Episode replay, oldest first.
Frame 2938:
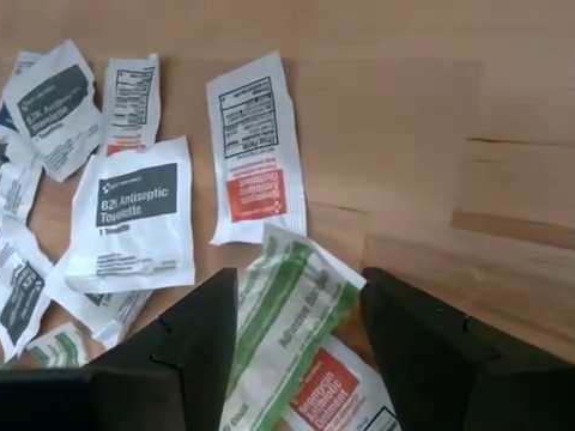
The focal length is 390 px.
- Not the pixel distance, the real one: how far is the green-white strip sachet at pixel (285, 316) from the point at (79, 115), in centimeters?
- 13.1 cm.
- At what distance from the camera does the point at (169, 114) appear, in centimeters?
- 15.1 cm.
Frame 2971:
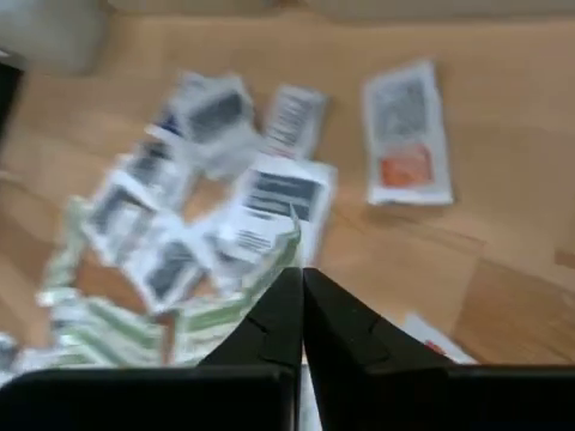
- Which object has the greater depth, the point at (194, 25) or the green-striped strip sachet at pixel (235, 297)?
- The point at (194, 25).
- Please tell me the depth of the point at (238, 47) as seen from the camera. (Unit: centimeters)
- 23.7 cm.
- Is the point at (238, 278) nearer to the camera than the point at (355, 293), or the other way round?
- The point at (355, 293).
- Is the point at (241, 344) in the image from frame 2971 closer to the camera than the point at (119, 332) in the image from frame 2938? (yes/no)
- Yes.
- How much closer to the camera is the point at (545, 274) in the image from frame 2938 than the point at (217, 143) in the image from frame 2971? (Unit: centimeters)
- 13.1 cm.
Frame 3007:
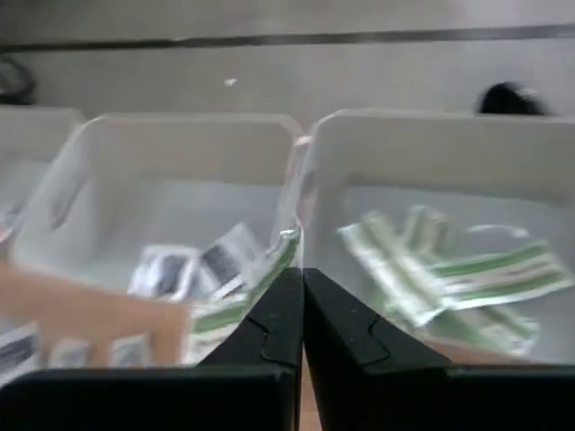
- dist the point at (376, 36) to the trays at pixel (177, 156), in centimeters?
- 163.5 cm.
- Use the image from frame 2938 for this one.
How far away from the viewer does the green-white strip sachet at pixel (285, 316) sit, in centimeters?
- 12.1 cm.
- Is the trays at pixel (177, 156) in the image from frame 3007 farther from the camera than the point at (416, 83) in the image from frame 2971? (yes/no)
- Yes.
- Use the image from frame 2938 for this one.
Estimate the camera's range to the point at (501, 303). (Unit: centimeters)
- 9.8 cm.
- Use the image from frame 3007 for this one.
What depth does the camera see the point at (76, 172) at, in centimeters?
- 31.6 cm.
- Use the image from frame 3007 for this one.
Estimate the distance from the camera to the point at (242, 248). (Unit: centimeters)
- 31.7 cm.
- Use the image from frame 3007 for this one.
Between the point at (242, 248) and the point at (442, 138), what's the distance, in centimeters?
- 16.9 cm.
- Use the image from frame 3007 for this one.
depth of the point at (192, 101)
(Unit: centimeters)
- 172.9 cm.
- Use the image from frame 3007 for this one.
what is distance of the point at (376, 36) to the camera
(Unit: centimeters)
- 171.8 cm.
